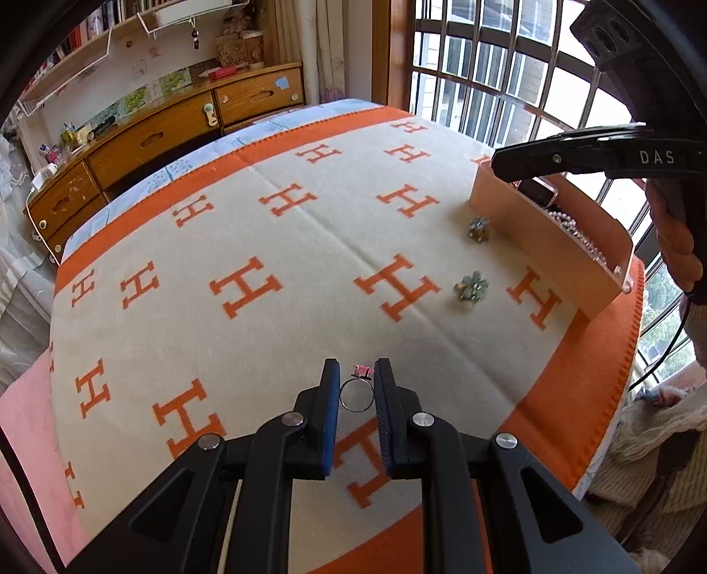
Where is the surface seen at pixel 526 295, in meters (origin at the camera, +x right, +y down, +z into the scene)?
(0.141, -0.004, 0.187)

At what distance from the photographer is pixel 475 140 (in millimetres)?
355

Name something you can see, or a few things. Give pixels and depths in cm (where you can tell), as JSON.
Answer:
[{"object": "pink stone", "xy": [356, 392], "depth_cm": 15.2}, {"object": "tray", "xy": [544, 241], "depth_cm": 18.9}, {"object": "barred window", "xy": [508, 88]}]

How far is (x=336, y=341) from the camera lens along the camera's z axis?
6.70 inches

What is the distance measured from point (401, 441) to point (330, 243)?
17.4 cm

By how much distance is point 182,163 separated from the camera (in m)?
0.348

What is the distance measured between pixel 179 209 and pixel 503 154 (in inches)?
12.73

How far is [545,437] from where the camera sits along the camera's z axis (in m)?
0.125

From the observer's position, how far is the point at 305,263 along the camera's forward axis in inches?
8.14

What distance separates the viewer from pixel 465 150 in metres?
0.329

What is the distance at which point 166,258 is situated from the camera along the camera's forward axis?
0.218 meters

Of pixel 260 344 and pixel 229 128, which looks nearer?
pixel 260 344

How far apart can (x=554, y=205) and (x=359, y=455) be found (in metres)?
0.326

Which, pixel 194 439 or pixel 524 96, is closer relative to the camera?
pixel 194 439

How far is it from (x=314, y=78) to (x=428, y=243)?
3.233ft

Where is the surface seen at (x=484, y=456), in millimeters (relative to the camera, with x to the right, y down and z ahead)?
(40, 47, 65)

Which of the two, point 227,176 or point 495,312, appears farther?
point 227,176

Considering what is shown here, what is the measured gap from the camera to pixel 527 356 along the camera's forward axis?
0.159 metres
